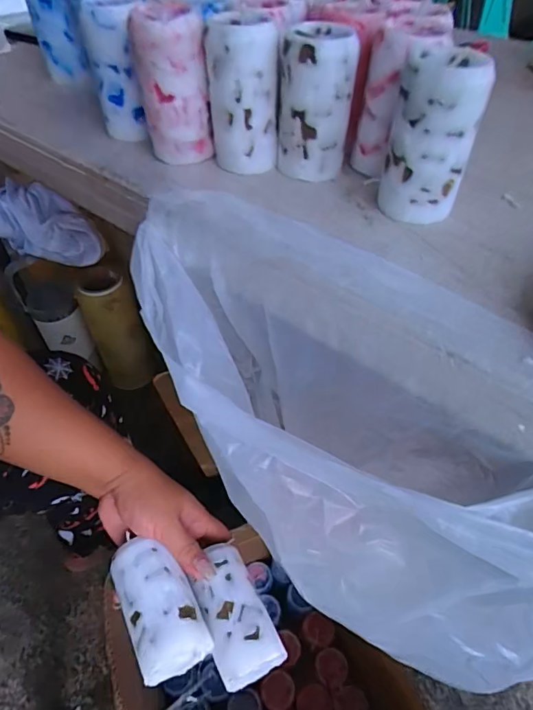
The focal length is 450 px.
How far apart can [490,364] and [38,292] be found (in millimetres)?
966

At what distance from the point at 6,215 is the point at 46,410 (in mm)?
641

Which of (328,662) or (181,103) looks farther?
(328,662)

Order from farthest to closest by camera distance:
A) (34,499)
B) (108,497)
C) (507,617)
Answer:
(34,499)
(108,497)
(507,617)

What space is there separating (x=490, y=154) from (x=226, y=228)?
0.253m

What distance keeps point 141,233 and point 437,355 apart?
22.9cm

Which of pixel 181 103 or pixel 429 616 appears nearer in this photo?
pixel 429 616

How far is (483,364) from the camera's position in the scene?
9.16 inches

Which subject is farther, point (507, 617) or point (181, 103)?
point (181, 103)

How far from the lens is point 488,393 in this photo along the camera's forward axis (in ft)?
0.763

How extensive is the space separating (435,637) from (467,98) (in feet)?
1.052

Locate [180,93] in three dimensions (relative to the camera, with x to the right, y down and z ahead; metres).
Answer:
(-0.061, -0.185, 0.318)

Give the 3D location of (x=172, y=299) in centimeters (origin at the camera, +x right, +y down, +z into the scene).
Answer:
(-6.7, -4.0, 32.2)

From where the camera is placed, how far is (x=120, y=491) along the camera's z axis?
14.56 inches

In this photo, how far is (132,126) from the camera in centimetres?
38.4

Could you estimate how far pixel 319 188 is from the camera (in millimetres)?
345

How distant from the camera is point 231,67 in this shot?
0.301 meters

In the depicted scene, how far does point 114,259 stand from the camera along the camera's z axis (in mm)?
965

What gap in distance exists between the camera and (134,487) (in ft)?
1.219

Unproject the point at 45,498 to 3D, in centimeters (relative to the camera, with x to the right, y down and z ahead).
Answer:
(-25.0, 16.3, 50.9)

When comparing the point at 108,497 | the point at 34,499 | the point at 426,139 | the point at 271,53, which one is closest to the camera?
the point at 426,139

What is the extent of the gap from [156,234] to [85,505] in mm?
446

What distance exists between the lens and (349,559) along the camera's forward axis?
10.83 inches
